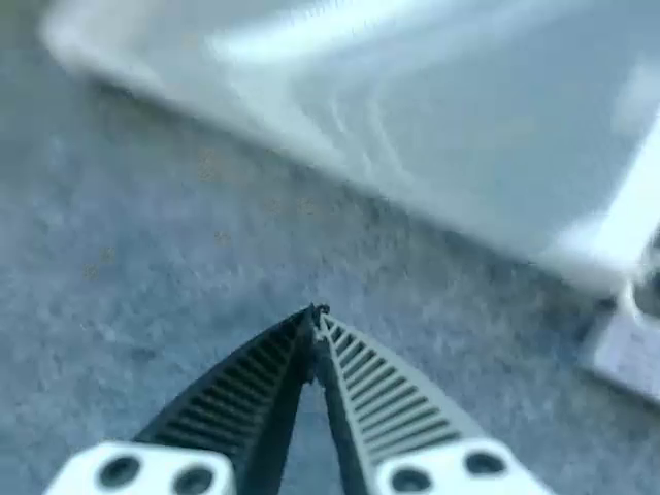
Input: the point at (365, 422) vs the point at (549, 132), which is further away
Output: the point at (549, 132)
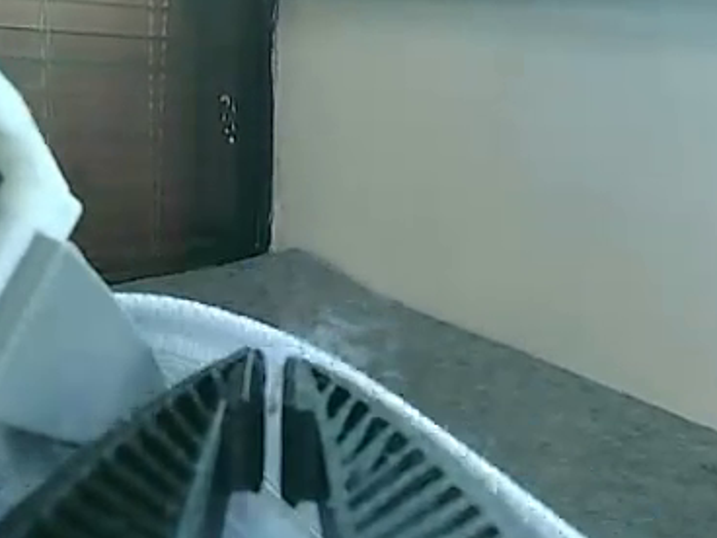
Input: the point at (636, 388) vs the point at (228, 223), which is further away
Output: the point at (228, 223)
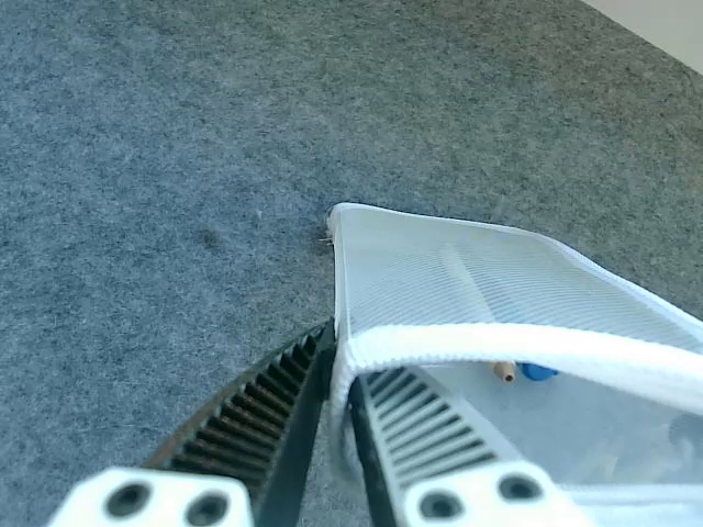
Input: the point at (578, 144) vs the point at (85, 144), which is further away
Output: the point at (578, 144)
